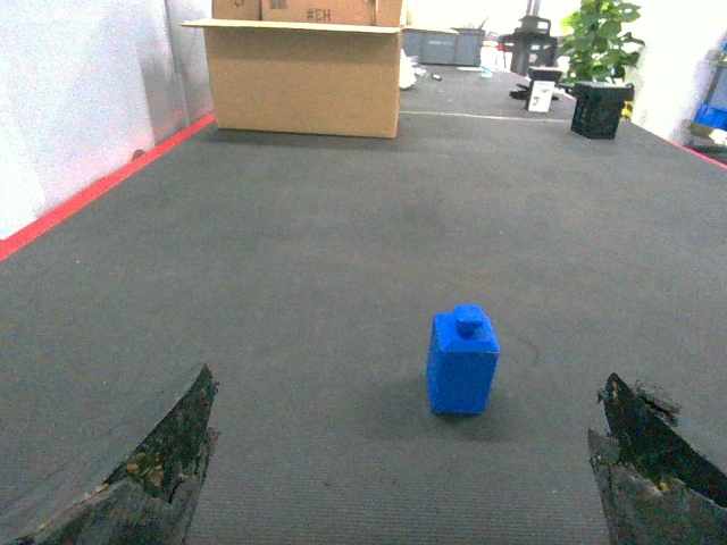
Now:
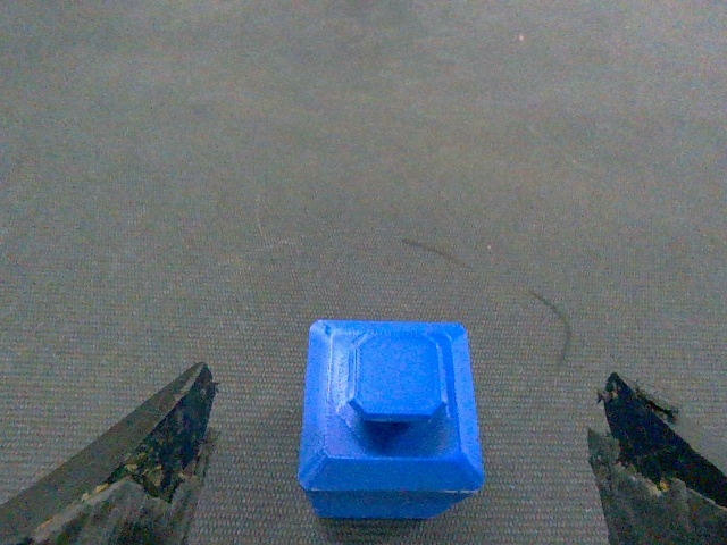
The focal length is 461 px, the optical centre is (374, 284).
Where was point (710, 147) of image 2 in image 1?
[608, 281]
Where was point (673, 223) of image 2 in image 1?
[588, 312]
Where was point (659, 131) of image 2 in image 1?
[581, 274]
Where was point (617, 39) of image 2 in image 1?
[556, 232]
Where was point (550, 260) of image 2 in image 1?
[526, 325]
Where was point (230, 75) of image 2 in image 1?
[349, 250]
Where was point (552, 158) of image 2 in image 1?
[524, 285]
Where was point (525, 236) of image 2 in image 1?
[513, 316]
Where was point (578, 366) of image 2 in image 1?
[543, 363]
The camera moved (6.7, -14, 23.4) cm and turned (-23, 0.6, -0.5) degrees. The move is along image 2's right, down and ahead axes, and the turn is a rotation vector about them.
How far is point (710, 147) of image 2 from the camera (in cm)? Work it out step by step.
Same point in image 1: (608, 281)
Lens distortion: small
Without the rotation = (608, 281) rotated by (23, -0.6, 0.5) degrees = (623, 88)
Parallax in x = 623 − 710 = -87 px
Pixels from centre = 623 − 374 = 249 px
Depth = (focal length × move right − pixels from centre × move ahead) ÷ parallax = (461 × 6.7 − 249 × 23.4) ÷ (-87) = (3088.7 − 5826.6) ÷ (-87) = -2737.9 ÷ (-87) = 31.5 cm
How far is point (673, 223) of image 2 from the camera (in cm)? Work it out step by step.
Same point in image 1: (588, 312)
Lens distortion: small
Without the rotation = (588, 312) rotated by (23, -0.6, 0.5) degrees = (595, 123)
Parallax in y = 123 − 223 = -100 px
Pixels from centre = 123 − 284 = -161 px
Depth = (focal length × move down − pixels from centre × move ahead) ÷ parallax = (461 × (-14) − (-161) × 23.4) ÷ (-100) = (-6454 − (-3767.4)) ÷ (-100) = -2686.6 ÷ (-100) = 26.9 cm
